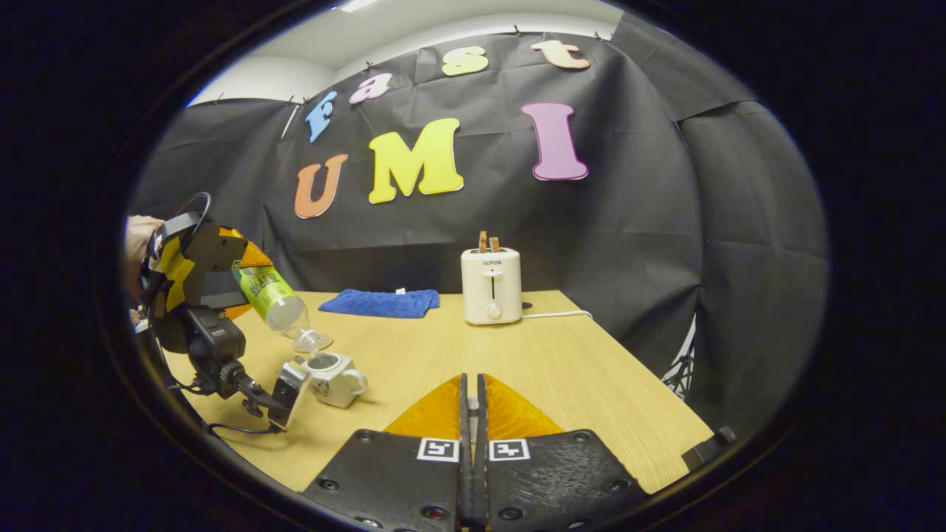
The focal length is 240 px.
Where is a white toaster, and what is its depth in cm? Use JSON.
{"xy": [491, 272], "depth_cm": 48.7}
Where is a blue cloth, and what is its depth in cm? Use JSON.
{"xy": [369, 304], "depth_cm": 66.3}
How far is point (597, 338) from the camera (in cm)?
39.4
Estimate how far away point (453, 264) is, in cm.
78.6
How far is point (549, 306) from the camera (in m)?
0.633
